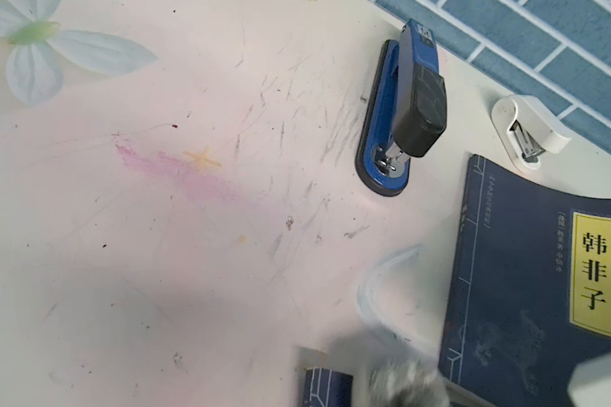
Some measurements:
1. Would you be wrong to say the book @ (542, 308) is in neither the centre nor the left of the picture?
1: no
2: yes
1
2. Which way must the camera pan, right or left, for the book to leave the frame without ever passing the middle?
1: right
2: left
2
